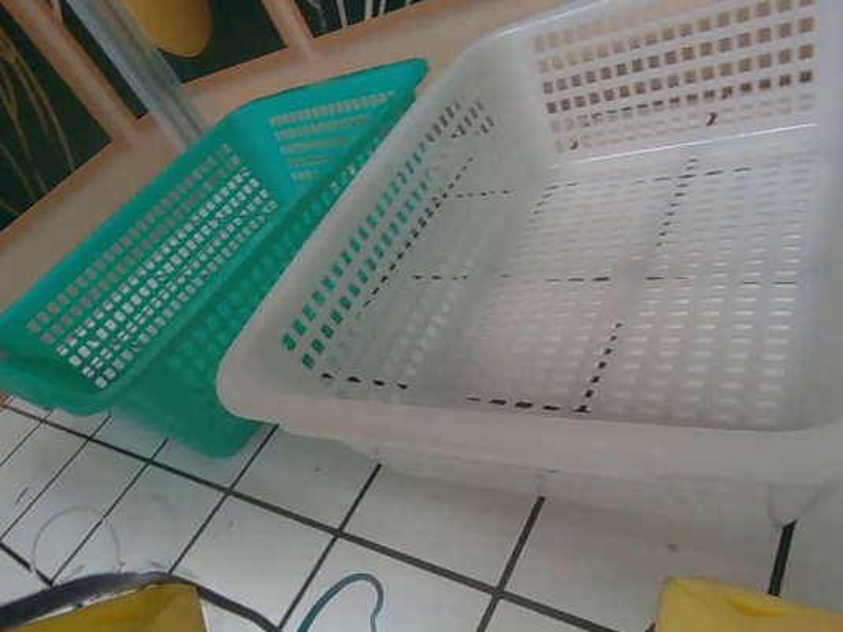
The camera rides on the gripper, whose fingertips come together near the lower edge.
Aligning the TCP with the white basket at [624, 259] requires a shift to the right.
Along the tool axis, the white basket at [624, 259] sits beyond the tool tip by 29.9 centimeters.
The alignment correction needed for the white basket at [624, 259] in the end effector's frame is 12.2 centimeters right and 2.6 centimeters down.
